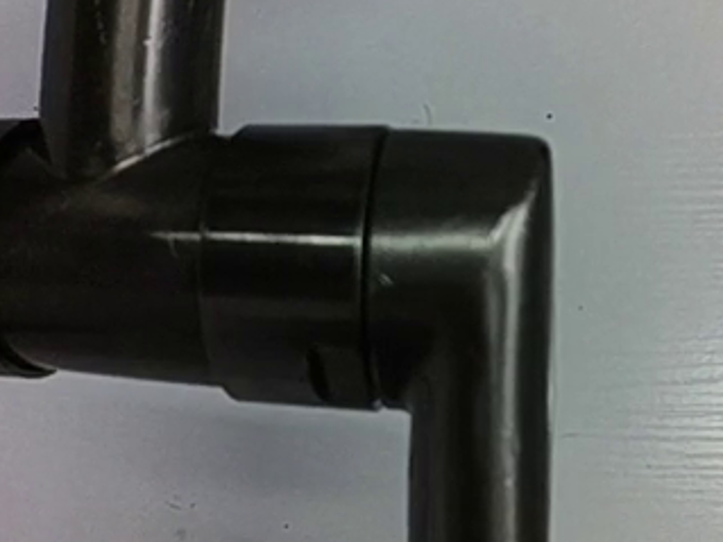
Camera-to-spot at pixel x=234, y=452 range? Answer in centimeters. Number only. Answer: 32.1
What's the front-to-back distance from the spot at pixel x=150, y=166 to the spot at pixel x=123, y=411, relative to the camera? Answer in centimeters. Number only. Answer: 27.4
camera to the spot at pixel x=400, y=148 longer than camera to the spot at pixel x=547, y=57? Reply YES or NO. Answer: NO
